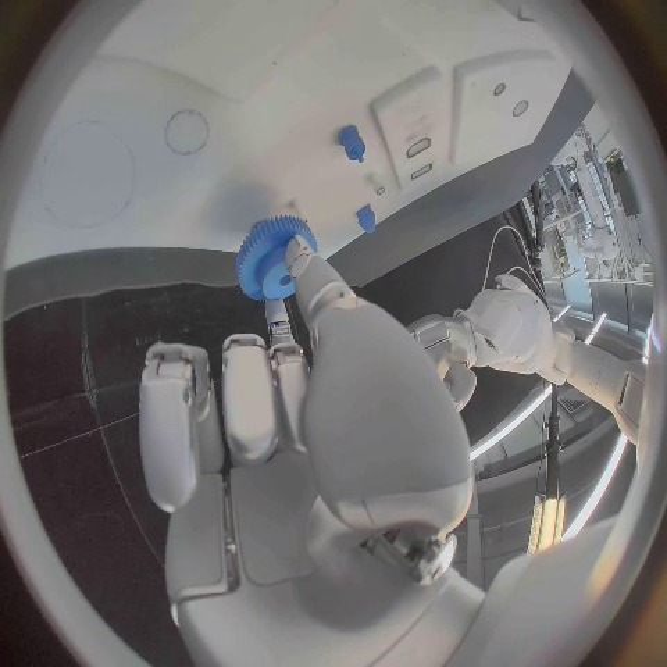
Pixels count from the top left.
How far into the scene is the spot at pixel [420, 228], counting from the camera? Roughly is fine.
Approximately 35 centimetres

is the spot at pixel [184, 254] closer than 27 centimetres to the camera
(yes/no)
Yes

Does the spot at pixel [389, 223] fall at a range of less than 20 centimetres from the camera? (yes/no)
No

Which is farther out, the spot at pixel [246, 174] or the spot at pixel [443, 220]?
The spot at pixel [443, 220]

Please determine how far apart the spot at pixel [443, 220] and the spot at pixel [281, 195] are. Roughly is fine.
Approximately 37 centimetres

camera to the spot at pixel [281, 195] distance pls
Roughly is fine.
Approximately 14 centimetres

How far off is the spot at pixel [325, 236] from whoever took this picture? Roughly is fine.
Approximately 24 centimetres

